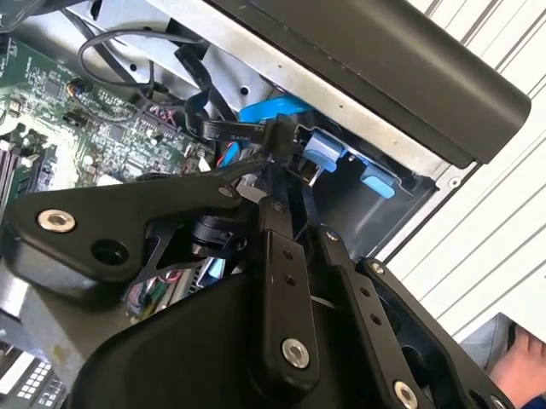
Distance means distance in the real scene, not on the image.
- spatial distance the spot at pixel x=338, y=394 to the spot at pixel x=24, y=319: 6.6 centimetres
- distance camera to the spot at pixel x=366, y=233: 19.5 centimetres
- the spot at pixel x=186, y=203 rearward offset from the spot at pixel x=24, y=319: 2.9 centimetres
- range offset the spot at pixel x=492, y=211 behind the spot at pixel x=248, y=112: 19.5 centimetres
- sensor-to-spot at pixel x=165, y=181 distance: 10.0 centimetres
- measured depth of the spot at pixel x=338, y=394: 6.9 centimetres
- point-to-point distance the spot at pixel x=186, y=203–the spot at pixel x=492, y=211: 34.9 centimetres
